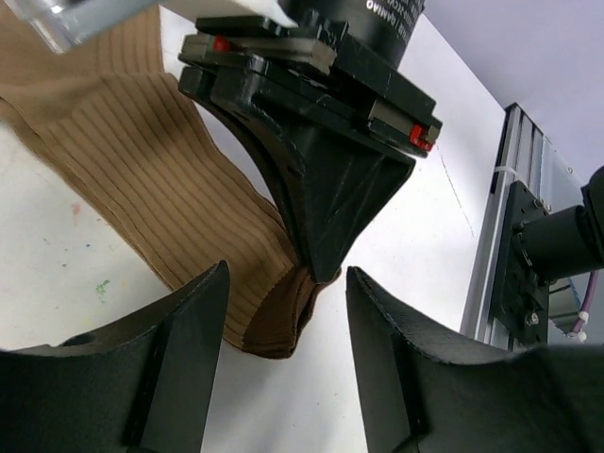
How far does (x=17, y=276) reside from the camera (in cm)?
14.9

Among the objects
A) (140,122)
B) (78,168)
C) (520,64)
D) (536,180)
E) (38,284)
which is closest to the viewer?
(38,284)

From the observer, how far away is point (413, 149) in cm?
16.4

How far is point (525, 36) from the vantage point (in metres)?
0.499

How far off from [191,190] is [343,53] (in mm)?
119

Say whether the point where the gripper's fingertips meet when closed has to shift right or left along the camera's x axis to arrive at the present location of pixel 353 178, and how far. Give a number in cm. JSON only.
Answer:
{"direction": "right", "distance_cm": 3.0}

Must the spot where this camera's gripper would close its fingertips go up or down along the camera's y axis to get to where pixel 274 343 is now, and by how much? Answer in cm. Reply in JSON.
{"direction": "down", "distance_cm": 3.9}

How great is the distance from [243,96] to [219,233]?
3.97 inches

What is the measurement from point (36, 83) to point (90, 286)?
105mm

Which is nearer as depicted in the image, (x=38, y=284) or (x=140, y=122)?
(x=38, y=284)

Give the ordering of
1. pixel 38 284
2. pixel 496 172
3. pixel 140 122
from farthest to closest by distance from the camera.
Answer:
pixel 496 172 → pixel 140 122 → pixel 38 284

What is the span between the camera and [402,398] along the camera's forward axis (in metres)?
0.067

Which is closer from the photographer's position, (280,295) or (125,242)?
(125,242)

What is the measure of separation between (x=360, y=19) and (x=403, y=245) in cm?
19.4

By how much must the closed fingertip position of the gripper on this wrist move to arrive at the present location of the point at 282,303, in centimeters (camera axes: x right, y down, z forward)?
(-0.4, 2.2, 4.5)

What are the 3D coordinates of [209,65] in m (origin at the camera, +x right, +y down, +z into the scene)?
(-0.032, -0.058, 0.131)

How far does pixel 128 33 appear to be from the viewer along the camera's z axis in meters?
0.218

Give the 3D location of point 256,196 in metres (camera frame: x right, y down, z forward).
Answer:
(-0.026, -0.019, 0.220)

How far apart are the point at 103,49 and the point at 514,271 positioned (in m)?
0.374

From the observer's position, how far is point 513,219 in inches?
15.29

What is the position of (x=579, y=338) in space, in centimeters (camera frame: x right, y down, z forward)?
(29.4, 11.5, 38.4)

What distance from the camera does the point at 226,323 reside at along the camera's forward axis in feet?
0.607

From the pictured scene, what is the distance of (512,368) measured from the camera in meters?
0.038

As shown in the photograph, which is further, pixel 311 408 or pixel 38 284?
pixel 311 408

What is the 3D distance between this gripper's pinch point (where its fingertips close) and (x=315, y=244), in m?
0.032

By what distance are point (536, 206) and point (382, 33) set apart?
0.390 metres

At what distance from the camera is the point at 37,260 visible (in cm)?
15.5
